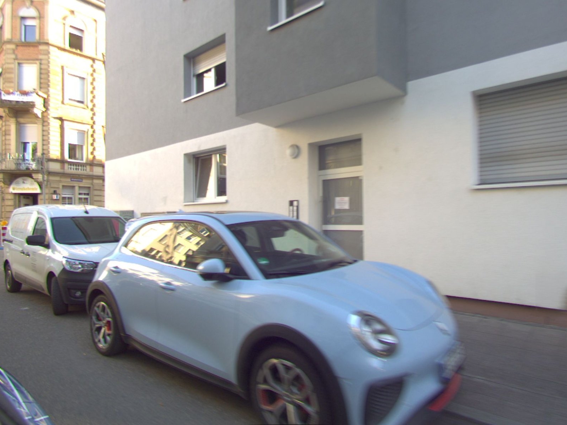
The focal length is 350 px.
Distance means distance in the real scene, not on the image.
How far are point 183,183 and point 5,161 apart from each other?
20358 millimetres

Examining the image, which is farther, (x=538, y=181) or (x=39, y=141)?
(x=39, y=141)

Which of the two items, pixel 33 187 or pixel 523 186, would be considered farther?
pixel 33 187

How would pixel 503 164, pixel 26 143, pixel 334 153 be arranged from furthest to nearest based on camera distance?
pixel 26 143
pixel 334 153
pixel 503 164

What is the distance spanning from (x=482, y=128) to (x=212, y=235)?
4196 millimetres

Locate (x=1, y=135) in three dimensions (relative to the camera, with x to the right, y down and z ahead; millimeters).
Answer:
(-18530, -4902, 23745)

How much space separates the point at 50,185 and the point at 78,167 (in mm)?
2085

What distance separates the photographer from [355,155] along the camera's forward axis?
6389 millimetres

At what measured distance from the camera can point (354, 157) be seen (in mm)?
6428

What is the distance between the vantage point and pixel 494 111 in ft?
16.1

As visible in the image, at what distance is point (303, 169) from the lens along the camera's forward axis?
22.4ft

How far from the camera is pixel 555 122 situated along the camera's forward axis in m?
4.44

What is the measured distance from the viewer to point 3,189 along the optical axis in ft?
75.9

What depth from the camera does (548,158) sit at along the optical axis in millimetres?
4491

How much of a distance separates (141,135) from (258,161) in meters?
5.31

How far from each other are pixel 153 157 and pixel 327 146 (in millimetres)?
5922

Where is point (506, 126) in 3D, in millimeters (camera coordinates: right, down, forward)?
(3071, -1155, 4786)

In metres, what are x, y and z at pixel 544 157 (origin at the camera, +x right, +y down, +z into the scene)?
(3.41, -0.70, 4.51)

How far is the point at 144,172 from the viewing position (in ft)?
35.8

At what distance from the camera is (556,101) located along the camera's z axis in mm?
4455

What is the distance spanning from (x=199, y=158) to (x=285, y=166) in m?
3.60

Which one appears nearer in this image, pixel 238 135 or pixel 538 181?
pixel 538 181

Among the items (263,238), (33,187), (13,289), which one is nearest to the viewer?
(263,238)
